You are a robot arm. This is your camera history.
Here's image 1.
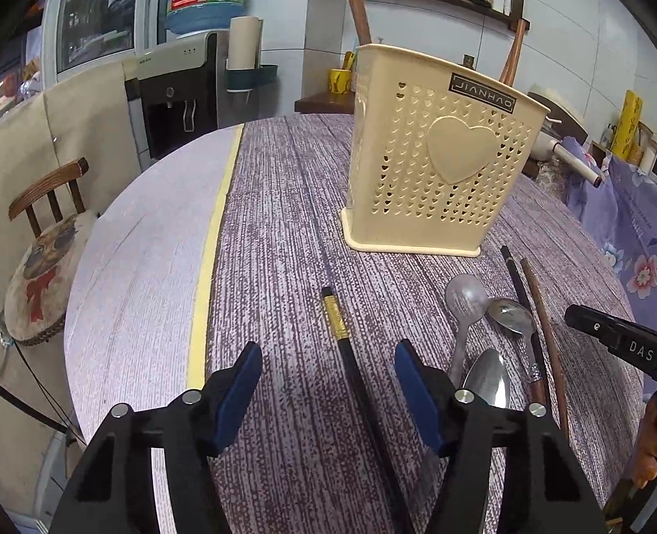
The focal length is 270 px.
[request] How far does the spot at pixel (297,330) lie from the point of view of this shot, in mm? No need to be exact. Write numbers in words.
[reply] One hundred fifty-eight millimetres.
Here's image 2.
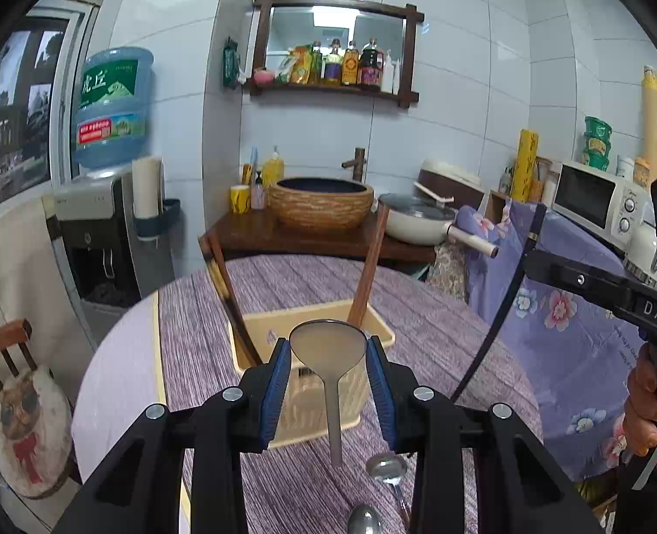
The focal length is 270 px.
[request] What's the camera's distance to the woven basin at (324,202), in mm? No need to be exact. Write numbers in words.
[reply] Seven hundred ninety-nine millimetres.
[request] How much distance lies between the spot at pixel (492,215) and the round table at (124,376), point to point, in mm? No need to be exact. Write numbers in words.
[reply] One thousand five hundred sixty-six millimetres.
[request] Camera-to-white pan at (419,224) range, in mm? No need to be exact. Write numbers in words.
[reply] Seven hundred ninety-five millimetres.
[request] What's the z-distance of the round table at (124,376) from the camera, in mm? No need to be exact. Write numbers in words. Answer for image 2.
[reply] Two hundred ninety-five millimetres.
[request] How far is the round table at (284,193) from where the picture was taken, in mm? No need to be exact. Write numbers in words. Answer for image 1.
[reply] Two hundred sixty-eight millimetres.
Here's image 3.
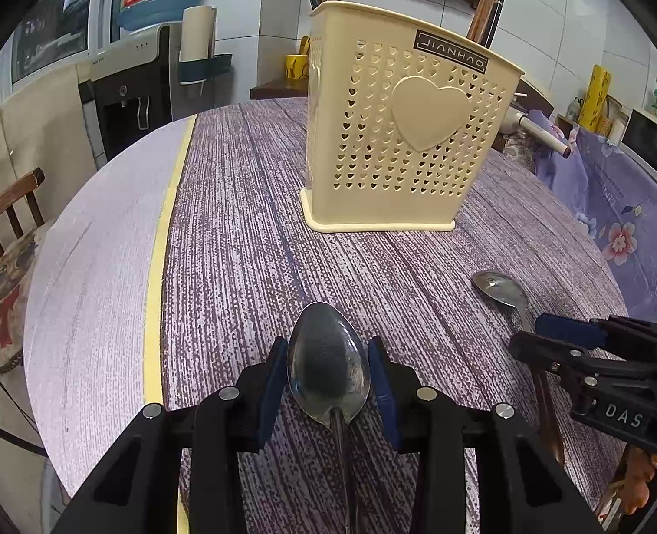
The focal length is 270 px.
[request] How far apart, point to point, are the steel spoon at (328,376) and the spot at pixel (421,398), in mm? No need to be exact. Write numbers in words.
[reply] Forty-two millimetres.
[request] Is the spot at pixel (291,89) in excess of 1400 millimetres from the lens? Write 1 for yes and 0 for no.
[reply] 0
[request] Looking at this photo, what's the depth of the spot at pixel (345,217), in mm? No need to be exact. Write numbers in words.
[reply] One hundred ninety millimetres.
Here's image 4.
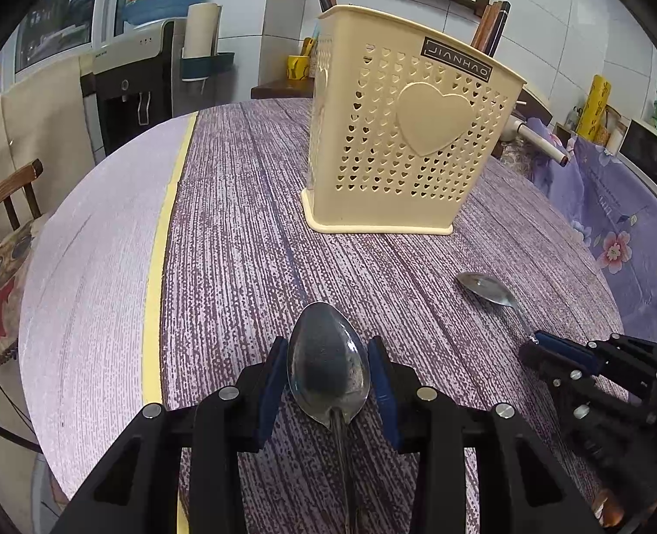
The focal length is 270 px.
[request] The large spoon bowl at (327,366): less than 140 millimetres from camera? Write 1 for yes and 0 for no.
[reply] 1
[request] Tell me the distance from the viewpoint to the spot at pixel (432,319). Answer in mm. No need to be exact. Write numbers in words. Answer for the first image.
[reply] One hundred seventy-two millimetres.
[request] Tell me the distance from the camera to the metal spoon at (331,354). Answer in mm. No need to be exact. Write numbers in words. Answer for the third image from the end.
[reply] One hundred forty-two millimetres.
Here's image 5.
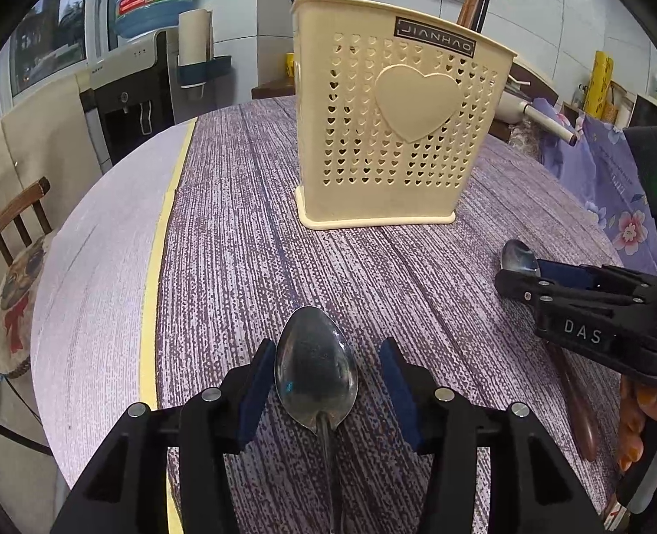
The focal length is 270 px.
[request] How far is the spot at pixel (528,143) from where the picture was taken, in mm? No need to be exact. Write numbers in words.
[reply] Five hundred eighty-six millimetres.
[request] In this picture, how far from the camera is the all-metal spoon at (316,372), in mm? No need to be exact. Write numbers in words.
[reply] One hundred three millimetres.
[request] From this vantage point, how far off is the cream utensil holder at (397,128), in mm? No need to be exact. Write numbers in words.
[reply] One hundred thirty-nine millimetres.
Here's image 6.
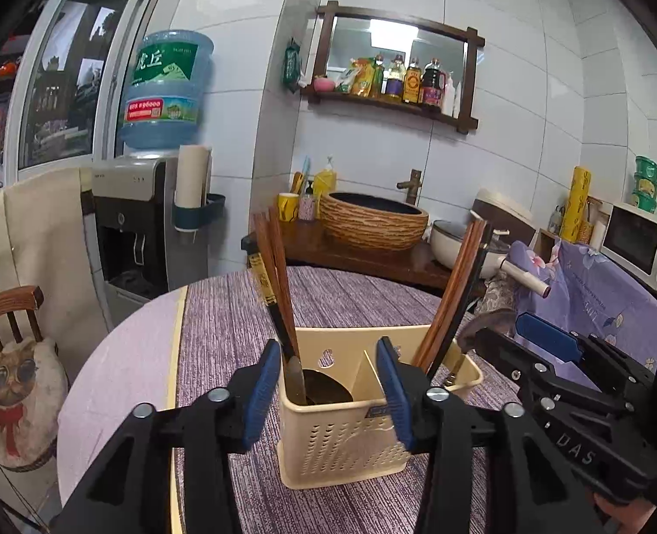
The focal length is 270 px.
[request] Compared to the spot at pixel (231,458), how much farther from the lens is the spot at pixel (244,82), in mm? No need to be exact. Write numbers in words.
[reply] Four hundred sixty-six millimetres.
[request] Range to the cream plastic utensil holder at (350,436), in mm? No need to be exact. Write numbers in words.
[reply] One hundred forty-eight millimetres.
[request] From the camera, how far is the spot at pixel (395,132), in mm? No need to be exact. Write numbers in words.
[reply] One thousand twenty millimetres.
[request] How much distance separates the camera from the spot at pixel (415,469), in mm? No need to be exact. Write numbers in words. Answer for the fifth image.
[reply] Eighty-eight millimetres.
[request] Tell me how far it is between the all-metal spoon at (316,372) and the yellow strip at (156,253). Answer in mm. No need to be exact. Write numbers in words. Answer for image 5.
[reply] One hundred forty-seven millimetres.
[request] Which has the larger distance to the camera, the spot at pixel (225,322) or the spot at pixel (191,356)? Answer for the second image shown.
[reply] The spot at pixel (225,322).
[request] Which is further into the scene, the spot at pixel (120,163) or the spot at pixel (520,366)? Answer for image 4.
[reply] The spot at pixel (120,163).
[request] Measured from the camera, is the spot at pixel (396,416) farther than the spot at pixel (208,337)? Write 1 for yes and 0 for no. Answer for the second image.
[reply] 0
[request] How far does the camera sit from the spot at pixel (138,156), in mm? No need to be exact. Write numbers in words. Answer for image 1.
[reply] Seven hundred four millimetres.
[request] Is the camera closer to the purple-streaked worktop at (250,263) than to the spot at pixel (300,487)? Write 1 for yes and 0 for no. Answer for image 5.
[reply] 0
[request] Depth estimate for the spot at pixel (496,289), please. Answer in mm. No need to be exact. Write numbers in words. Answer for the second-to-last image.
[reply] One hundred fifty-nine millimetres.
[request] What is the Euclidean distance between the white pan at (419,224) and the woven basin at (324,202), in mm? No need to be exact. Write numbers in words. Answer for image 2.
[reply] Three hundred five millimetres.
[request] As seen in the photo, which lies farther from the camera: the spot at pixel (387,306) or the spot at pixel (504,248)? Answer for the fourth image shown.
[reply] The spot at pixel (504,248).
